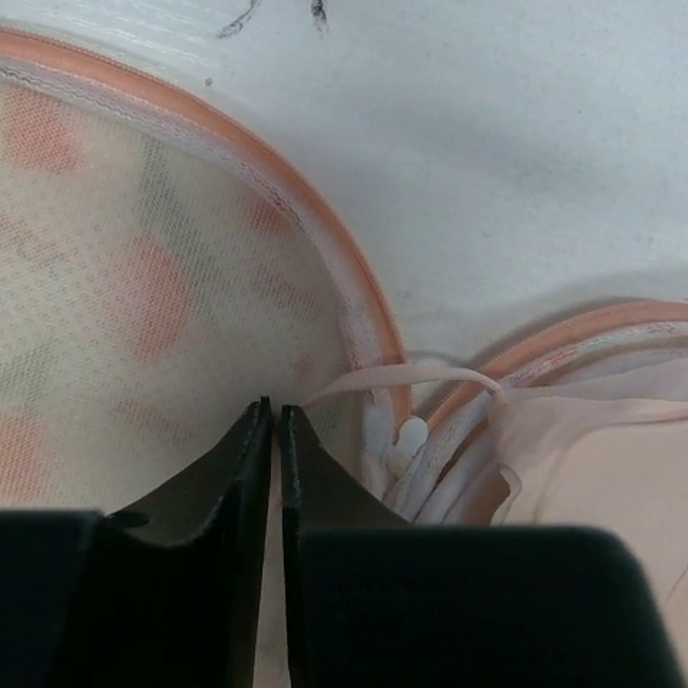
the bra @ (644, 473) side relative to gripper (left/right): right
